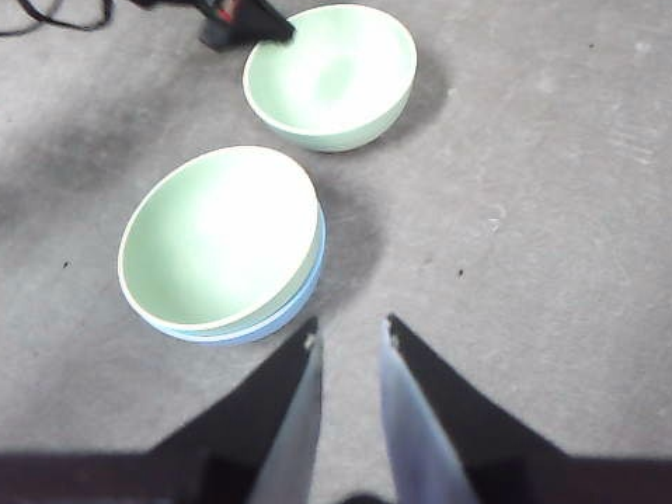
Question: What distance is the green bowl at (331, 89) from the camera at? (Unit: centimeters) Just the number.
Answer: 54.2

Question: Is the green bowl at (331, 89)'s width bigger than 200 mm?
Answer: no

